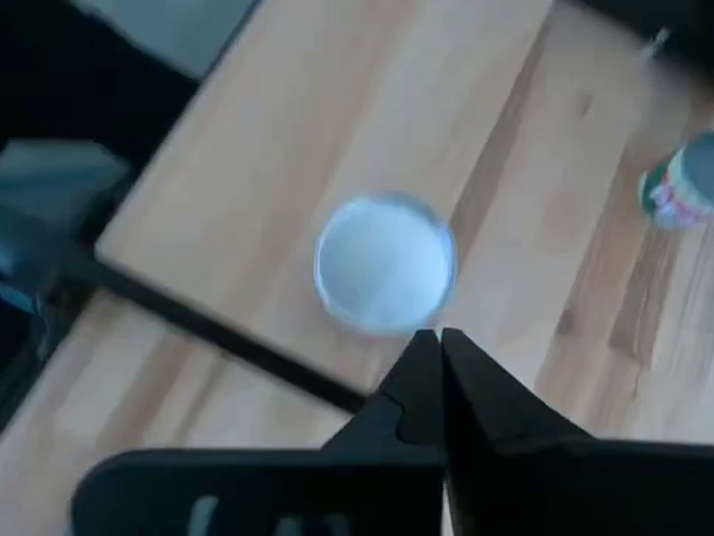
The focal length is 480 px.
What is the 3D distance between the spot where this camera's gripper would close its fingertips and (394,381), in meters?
0.033

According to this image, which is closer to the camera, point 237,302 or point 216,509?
point 216,509

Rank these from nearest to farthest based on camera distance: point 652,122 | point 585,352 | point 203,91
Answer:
1. point 203,91
2. point 585,352
3. point 652,122

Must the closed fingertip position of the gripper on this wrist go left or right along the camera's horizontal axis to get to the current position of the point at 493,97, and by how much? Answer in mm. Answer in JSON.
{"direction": "right", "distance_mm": 84}

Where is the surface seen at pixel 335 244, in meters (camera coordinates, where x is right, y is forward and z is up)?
(-0.010, 0.224, 0.011)

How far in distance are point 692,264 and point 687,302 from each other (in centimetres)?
3.4

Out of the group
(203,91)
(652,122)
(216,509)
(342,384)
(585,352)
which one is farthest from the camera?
(652,122)

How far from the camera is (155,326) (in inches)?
13.62

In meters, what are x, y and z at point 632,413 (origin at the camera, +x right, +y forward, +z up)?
(0.213, 0.358, -0.112)

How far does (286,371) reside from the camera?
31.1cm

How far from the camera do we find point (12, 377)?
330 mm

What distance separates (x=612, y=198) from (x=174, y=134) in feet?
1.126

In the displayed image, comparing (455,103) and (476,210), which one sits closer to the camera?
(455,103)

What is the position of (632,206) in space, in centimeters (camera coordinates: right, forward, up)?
(23.3, 39.4, 5.2)

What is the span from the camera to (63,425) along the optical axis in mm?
329

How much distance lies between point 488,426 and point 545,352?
0.328 metres

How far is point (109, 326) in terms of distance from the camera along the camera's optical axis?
34.3 centimetres

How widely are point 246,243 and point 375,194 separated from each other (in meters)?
0.092

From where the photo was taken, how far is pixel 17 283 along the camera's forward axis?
0.295 m

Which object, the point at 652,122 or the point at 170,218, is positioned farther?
the point at 652,122

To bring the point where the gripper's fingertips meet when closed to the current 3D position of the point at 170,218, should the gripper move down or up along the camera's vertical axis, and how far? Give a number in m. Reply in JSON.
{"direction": "up", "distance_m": 0.051}

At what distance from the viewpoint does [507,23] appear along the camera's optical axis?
1.196 ft

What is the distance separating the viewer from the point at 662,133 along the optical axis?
410 mm

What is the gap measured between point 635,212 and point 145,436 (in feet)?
1.364

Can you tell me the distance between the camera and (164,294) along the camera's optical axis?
0.308 meters

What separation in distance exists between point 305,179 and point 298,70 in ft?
0.269

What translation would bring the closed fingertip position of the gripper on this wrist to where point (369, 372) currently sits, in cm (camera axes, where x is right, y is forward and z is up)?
(-0.8, 19.8, -4.7)
